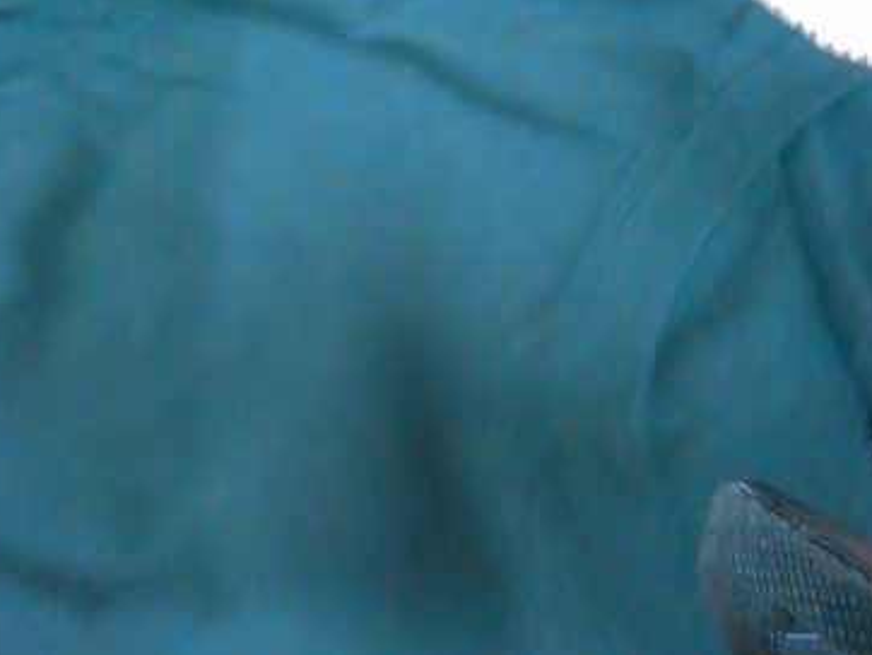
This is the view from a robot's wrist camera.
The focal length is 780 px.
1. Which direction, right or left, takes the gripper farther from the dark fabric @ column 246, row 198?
right
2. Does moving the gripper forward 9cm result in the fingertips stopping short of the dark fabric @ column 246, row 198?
yes
